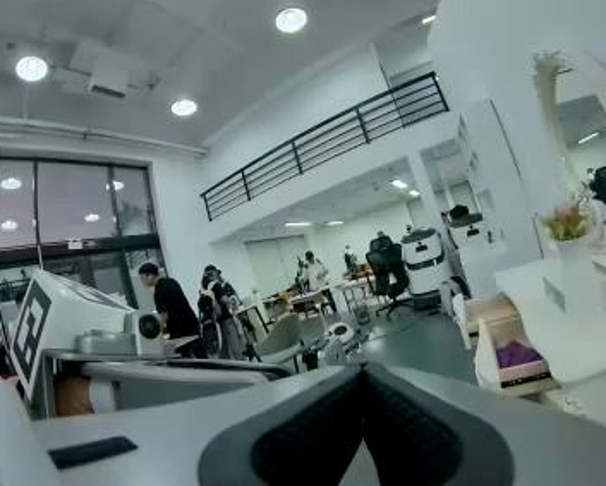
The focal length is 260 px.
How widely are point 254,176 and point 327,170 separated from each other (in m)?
1.87

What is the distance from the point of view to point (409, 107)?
388.6 cm

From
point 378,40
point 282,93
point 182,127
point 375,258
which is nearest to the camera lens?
point 375,258

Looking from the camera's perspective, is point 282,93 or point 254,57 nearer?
point 254,57

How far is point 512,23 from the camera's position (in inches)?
25.45

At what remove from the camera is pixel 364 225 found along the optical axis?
602.0cm

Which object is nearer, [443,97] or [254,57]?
[443,97]

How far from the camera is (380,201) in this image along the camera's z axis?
576.9cm

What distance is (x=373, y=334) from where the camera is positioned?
10.072 ft

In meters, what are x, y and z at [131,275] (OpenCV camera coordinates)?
(-3.654, 0.682, 5.249)

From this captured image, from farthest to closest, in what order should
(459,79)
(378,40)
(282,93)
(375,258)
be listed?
(282,93)
(378,40)
(375,258)
(459,79)

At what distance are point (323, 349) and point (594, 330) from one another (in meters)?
1.50

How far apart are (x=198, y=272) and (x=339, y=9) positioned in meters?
6.16

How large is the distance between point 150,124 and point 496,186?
6864 mm

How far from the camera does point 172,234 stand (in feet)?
19.61

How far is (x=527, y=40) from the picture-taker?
0.60 m

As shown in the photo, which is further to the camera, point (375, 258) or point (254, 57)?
point (254, 57)

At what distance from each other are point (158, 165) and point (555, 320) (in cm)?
726.7

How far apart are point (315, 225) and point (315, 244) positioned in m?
0.47

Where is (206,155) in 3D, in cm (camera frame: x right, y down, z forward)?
(-261.4, -228.8, 677.4)

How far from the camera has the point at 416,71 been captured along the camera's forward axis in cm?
430.3

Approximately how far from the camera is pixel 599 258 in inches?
18.33

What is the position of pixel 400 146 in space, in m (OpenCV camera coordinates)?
(1.584, -1.625, 3.941)
